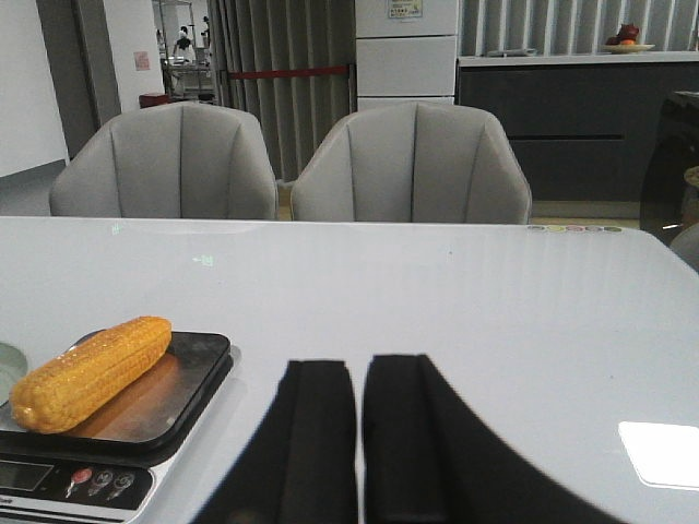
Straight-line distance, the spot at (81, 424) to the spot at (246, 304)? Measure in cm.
roughly 26.6 cm
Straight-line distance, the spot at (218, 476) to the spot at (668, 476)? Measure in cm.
roughly 29.9 cm
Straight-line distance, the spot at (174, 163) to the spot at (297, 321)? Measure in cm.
roughly 79.2 cm
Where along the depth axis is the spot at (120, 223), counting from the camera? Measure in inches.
roughly 36.9 in
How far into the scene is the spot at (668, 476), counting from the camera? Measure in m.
roughly 0.358 m
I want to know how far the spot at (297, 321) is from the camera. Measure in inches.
roughly 22.7 in
